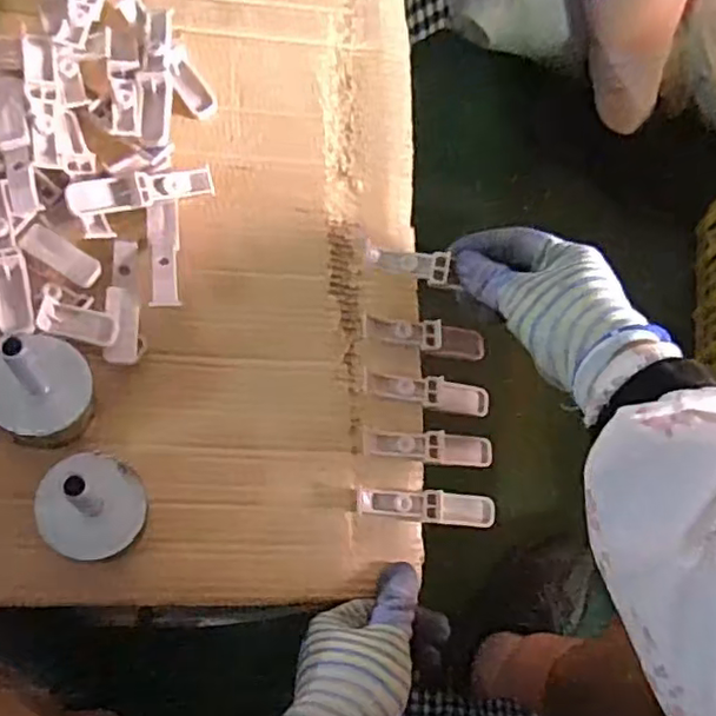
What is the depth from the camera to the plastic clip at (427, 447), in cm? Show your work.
Edges: (360, 445), (492, 452)
Real size across the view ≈ 9.0 cm
Size in the image = √((492 − 360)² + (452 − 445)²) = 132 px
Focal length ≈ 690 px
Distance from the camera = focal length × real size / size in the image = 690 × 9.0 / 132 = 47.0 cm
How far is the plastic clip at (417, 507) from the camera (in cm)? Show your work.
Edges: (355, 500), (496, 514)
Real size across the view ≈ 9.5 cm
Size in the image = √((496 − 355)² + (514 − 500)²) = 142 px
Distance from the camera = focal length × real size / size in the image = 690 × 9.5 / 142 = 46.2 cm
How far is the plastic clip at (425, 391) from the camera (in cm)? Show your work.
Edges: (362, 377), (489, 405)
Real size across the view ≈ 9.0 cm
Size in the image = √((489 − 362)² + (405 − 377)²) = 130 px
Distance from the camera = focal length × real size / size in the image = 690 × 9.0 / 130 = 47.8 cm
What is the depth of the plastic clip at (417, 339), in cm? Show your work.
Edges: (363, 326), (484, 346)
Real size across the view ≈ 8.7 cm
Size in the image = √((484 − 363)² + (346 − 326)²) = 123 px
Distance from the camera = focal length × real size / size in the image = 690 × 8.7 / 123 = 48.8 cm
